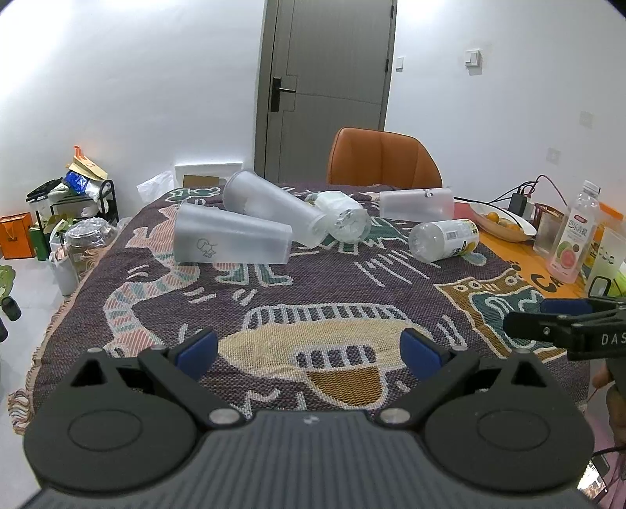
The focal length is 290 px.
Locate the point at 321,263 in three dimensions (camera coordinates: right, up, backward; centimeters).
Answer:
(1.5, -0.2, -40.3)

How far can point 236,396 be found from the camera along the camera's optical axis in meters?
0.211

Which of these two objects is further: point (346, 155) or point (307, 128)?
point (307, 128)

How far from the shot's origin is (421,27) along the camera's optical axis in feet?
3.931

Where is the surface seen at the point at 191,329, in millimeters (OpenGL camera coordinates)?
(-119, -67, -268)

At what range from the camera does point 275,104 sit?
1.615 meters

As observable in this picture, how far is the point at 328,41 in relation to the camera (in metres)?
1.457

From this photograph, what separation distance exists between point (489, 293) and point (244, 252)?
34.4 centimetres

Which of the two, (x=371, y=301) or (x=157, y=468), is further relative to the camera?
(x=371, y=301)

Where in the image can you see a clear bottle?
(346, 219)

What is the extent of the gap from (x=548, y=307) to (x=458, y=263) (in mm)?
227

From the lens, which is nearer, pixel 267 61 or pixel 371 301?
pixel 371 301

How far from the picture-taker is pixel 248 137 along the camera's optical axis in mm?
1691

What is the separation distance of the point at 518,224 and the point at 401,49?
4.963 ft

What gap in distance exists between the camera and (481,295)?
1.164 ft

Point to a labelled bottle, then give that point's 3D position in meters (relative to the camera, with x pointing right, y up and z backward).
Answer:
(446, 239), at (0.204, 0.033, -0.400)

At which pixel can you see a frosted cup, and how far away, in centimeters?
(231, 237), 35.3 centimeters

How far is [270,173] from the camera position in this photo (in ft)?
6.035

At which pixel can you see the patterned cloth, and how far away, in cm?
[352, 290], 35.5 cm

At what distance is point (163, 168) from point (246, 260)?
1.652 metres

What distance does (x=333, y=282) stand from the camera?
36.7 centimetres
